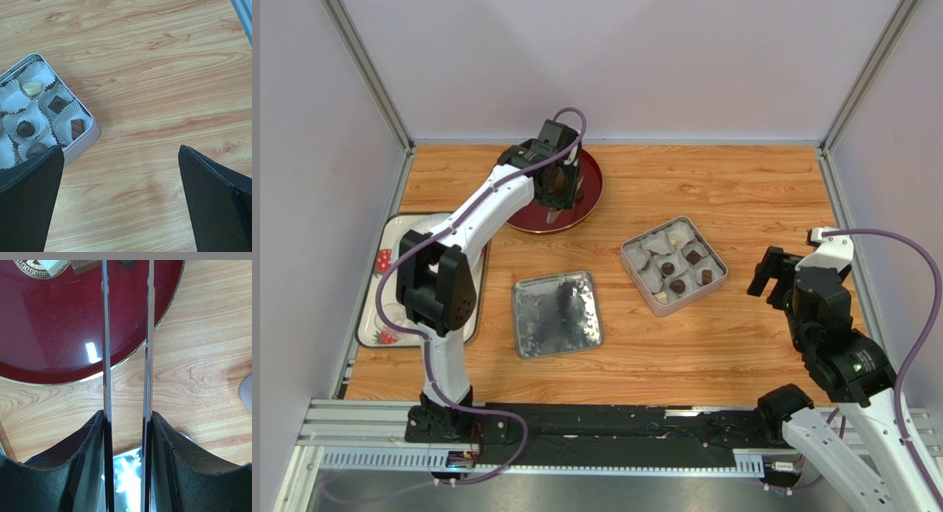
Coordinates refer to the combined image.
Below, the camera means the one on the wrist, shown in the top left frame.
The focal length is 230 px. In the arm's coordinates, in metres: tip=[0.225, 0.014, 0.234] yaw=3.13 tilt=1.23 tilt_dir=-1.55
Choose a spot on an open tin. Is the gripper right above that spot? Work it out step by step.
Open tin: at (92, 137)
Spot straight below the gripper: (135, 183)
Error right in the image ≈ -0.067 m
Error up in the image ≈ 0.070 m
Image right, in the arm's axes = (cos(yaw), sin(yaw)) = (cos(3.13), sin(3.13)) = (-1.000, 0.012)
Image up, in the arm's axes = (-sin(yaw), cos(yaw)) = (-0.012, -1.000)
Move = error right × image right + error up × image up = -0.067 × (-1.000, 0.012) + 0.070 × (-0.012, -1.000) = (0.066, -0.071) m
New position = tip + move = (0.225, 0.014) + (0.066, -0.071) = (0.291, -0.057) m
Distance to move = √(0.066² + (-0.071)²) = 0.097 m
Lined up (within 0.02 m)? 0.097 ≥ 0.02, so no
